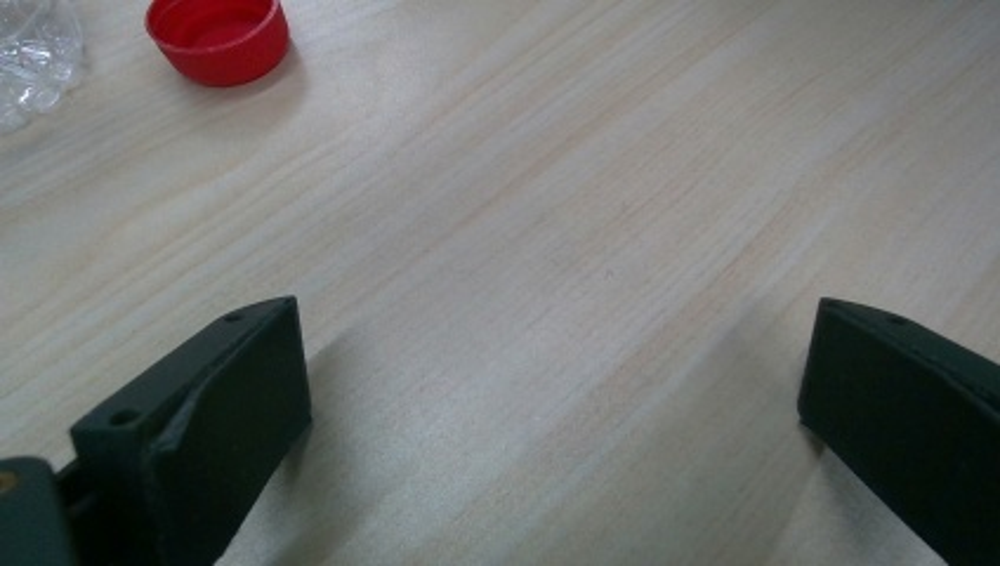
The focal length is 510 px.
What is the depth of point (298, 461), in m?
0.09
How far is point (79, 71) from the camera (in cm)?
13.7
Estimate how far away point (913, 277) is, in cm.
11.1
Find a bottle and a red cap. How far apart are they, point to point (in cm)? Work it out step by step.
Bottle: pixel (38, 24), depth ≈ 14.5 cm
Red cap: pixel (237, 53), depth ≈ 12.7 cm
Gap in the image plane ≈ 6.8 cm
Depth gap = 14.5 - 12.7 = 1.8 cm
Straight-line distance = √(gap in the image plane² + depth gap²) = √(6.8² + 1.8²) = 7.0 cm
